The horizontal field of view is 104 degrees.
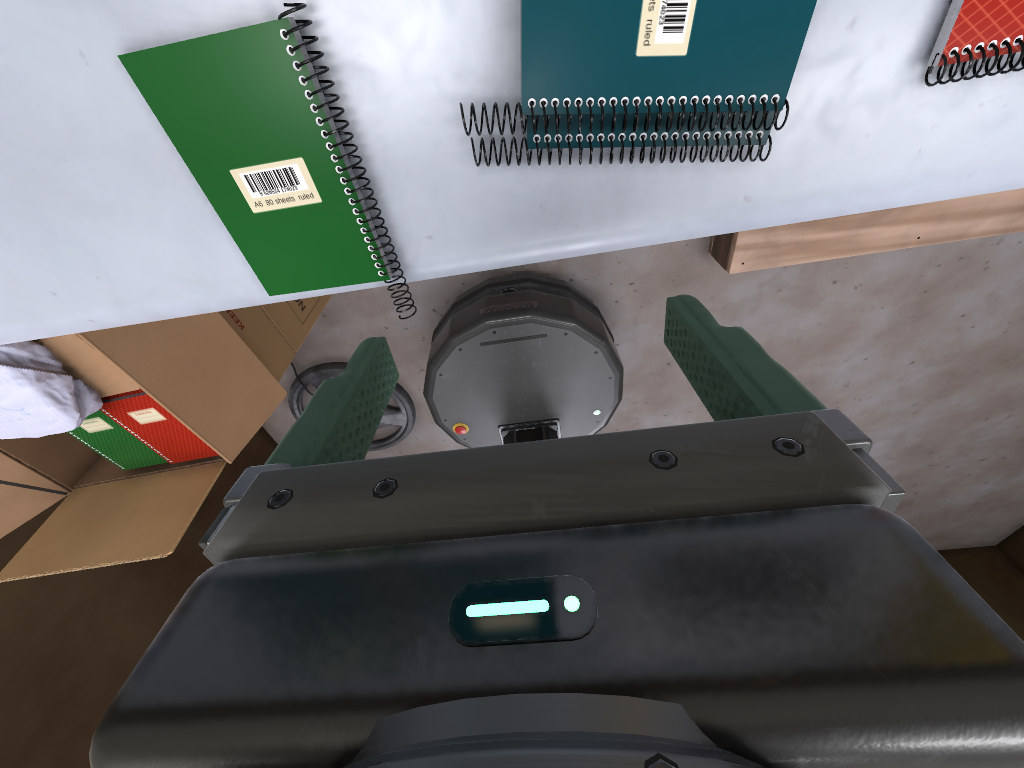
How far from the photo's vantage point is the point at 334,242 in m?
0.278

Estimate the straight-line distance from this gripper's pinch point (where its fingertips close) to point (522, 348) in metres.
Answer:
0.831

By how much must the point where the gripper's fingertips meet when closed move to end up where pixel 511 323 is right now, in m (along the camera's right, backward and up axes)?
(-0.006, -0.779, 0.124)

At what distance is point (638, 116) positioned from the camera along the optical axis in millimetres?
218

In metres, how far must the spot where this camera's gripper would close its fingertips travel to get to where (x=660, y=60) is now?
0.172

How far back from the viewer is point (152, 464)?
27.25 inches

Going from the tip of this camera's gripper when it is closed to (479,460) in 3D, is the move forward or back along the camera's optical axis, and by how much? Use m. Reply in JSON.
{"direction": "back", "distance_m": 0.086}

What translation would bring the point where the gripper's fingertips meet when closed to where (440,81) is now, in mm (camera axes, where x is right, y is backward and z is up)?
(-46, -65, 154)

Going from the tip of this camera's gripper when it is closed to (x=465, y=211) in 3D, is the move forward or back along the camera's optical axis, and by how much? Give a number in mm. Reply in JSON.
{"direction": "forward", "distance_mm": 113}

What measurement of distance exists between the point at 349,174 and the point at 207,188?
0.094 m

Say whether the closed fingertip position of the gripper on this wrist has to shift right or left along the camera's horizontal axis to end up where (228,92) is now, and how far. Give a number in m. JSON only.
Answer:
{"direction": "left", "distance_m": 0.162}

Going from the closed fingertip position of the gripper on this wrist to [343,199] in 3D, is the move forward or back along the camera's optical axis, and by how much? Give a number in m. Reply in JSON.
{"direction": "forward", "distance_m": 0.096}

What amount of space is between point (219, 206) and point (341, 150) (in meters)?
0.095

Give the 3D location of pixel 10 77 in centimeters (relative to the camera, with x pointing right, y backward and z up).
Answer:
(-27.8, -22.2, 17.0)

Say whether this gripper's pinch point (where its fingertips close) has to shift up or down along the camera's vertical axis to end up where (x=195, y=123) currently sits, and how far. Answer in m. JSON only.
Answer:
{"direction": "up", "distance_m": 0.132}

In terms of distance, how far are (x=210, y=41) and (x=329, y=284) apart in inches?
5.50

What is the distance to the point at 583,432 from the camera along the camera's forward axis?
3.958 feet

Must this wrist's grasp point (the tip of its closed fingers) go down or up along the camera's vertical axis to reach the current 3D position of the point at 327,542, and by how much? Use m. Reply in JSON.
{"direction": "down", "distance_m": 0.045}

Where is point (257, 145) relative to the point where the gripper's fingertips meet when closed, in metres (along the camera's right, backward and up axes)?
(-0.157, -0.076, 0.124)

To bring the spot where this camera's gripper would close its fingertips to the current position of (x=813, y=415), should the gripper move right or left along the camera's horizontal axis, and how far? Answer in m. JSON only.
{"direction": "right", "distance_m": 0.050}
